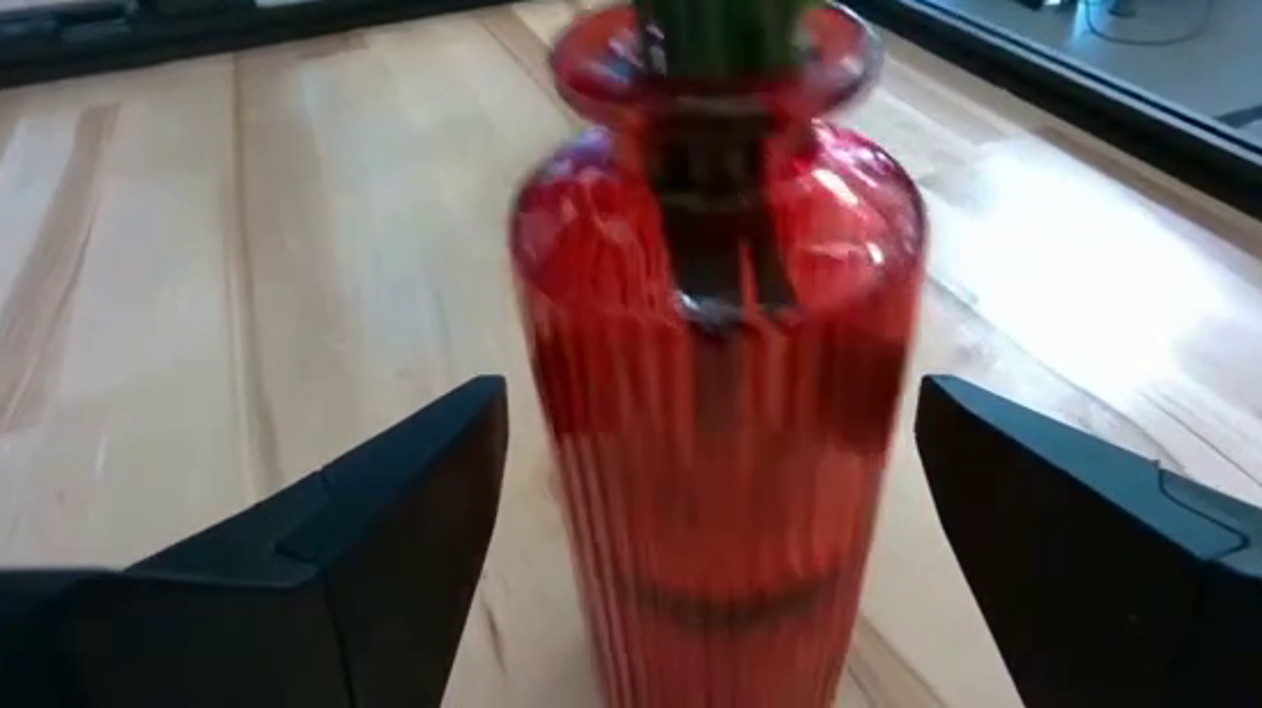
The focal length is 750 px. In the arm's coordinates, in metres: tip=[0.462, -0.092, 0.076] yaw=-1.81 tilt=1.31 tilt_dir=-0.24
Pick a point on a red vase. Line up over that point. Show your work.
Red vase: at (713, 378)
Going straight down, the gripper lands at: (719, 682)
Gap right in the image ≈ -0.004 m
Gap up in the image ≈ -0.022 m (as if seen from straight overhead; perspective puts the point's pixel above the landing spot)
Image right, in the arm's axes = (cos(yaw), sin(yaw)) = (cos(-1.81), sin(-1.81)) = (-0.237, -0.972)
Image up, in the arm's axes = (-sin(yaw), cos(yaw)) = (0.972, -0.237)
Move = gap right · image right + gap up · image up = -0.004 · (-0.237, -0.972) + (-0.022) · (0.972, -0.237) = (-0.020, 0.009) m
Goal = tip + move = (0.462, -0.092) + (-0.020, 0.009) = (0.442, -0.083) m
Length of the move = √((-0.020)² + 0.009²) = 0.022 m
Lined up before the move (within 0.02 m)? 0.022 ≥ 0.02, so no
